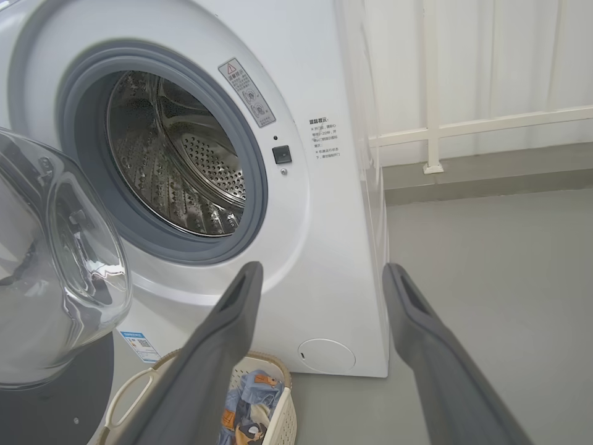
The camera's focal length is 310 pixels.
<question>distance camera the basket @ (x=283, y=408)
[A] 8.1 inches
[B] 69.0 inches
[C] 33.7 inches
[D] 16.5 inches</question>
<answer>[D]</answer>
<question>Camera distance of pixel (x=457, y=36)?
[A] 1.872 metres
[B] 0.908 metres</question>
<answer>[B]</answer>
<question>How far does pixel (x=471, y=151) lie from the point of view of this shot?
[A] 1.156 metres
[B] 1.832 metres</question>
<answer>[A]</answer>
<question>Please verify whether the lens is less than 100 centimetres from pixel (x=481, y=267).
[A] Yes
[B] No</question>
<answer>[A]</answer>
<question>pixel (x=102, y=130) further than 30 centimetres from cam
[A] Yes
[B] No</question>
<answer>[A]</answer>
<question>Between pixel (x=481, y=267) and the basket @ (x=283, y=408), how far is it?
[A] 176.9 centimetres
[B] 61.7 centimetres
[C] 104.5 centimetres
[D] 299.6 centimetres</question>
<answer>[B]</answer>
